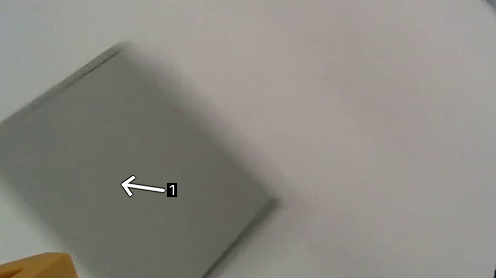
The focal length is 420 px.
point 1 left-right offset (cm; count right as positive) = -11
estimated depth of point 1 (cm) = 27
